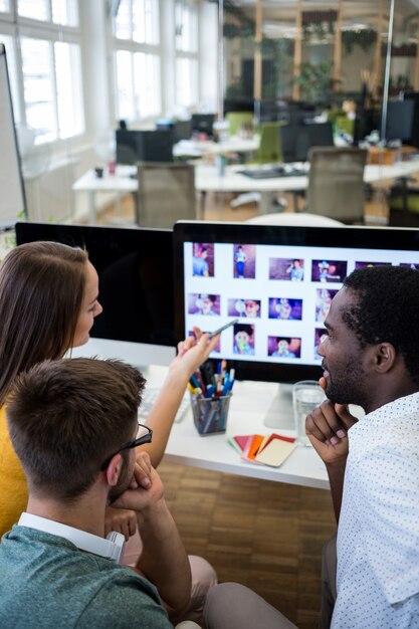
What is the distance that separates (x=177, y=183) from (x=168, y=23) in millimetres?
1640

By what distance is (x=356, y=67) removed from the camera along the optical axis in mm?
4879

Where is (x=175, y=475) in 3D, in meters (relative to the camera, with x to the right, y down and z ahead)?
(-0.14, 0.68, 2.71)

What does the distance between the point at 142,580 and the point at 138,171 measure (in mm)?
4270

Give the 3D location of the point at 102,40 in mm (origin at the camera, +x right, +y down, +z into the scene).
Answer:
(-916, -2355, 5555)

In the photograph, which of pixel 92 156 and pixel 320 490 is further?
pixel 92 156

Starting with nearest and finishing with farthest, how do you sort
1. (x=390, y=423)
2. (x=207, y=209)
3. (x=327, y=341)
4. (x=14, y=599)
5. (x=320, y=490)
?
1. (x=14, y=599)
2. (x=390, y=423)
3. (x=327, y=341)
4. (x=320, y=490)
5. (x=207, y=209)

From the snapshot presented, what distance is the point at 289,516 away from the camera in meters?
2.45

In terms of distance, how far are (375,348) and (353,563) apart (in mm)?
352

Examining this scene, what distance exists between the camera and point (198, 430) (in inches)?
63.0

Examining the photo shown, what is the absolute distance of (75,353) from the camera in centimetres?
195

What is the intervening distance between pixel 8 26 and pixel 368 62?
2.58 metres

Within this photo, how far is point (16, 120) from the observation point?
4.50m

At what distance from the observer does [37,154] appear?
4.58 m

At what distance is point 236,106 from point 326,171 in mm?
892

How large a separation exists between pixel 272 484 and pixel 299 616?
744 mm

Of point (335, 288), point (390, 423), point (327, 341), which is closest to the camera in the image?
point (390, 423)

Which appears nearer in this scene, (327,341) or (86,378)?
(86,378)

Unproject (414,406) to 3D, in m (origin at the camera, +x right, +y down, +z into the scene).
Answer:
(0.32, 0.14, 1.00)

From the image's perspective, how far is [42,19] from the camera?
4.77m

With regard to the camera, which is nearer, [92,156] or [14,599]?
[14,599]

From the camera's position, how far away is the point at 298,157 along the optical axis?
5.48m

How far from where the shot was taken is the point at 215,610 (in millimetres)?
1260
